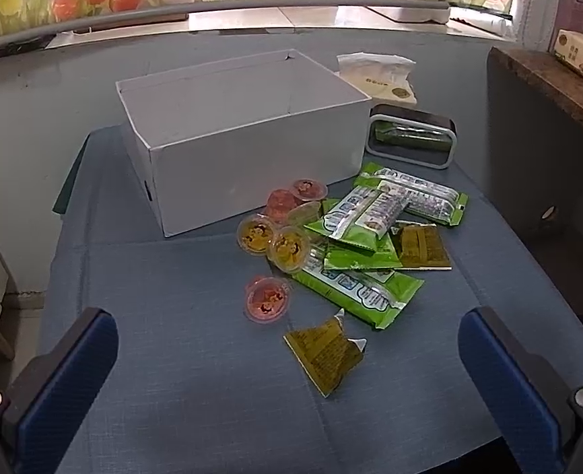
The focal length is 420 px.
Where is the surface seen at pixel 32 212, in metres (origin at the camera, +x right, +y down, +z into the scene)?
(-0.608, -0.042, 0.839)

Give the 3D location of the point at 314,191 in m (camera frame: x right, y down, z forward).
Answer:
(0.028, -0.055, 0.505)

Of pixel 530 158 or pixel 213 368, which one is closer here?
pixel 213 368

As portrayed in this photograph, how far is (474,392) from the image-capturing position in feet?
1.139

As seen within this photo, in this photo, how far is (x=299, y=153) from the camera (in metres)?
0.496

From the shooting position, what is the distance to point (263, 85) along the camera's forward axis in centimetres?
63.5

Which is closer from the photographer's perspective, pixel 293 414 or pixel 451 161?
pixel 293 414

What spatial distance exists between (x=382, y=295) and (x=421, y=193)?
0.189 meters

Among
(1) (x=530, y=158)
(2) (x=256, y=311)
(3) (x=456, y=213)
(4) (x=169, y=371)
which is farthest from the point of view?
(1) (x=530, y=158)

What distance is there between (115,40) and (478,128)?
0.874 m

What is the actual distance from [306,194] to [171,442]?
12.54 inches

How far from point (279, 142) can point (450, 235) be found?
0.245 m

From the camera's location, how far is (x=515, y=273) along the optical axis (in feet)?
1.492

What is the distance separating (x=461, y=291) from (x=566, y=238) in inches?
52.16

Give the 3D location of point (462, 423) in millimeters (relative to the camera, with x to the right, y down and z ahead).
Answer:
(152, 171, 325)

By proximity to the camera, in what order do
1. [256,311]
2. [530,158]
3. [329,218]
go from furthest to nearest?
[530,158] > [329,218] > [256,311]

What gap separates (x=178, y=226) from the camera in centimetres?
47.0

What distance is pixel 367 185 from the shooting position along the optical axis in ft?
1.780

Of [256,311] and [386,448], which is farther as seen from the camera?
[256,311]

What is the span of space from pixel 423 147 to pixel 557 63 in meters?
0.534

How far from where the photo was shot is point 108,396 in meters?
0.325

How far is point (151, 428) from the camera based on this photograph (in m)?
0.310

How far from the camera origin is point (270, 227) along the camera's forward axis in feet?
1.469
